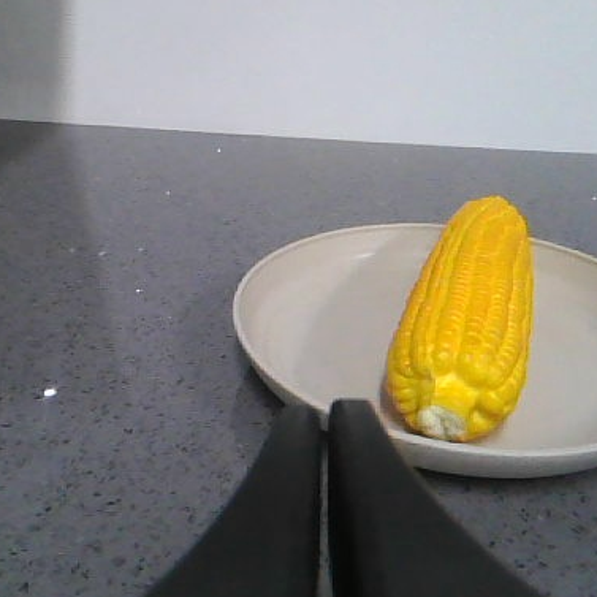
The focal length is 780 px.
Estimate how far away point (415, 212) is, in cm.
53.7
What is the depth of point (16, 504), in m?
0.264
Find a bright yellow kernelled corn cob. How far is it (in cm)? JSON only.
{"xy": [458, 347], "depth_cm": 29.9}
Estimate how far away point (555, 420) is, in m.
0.315
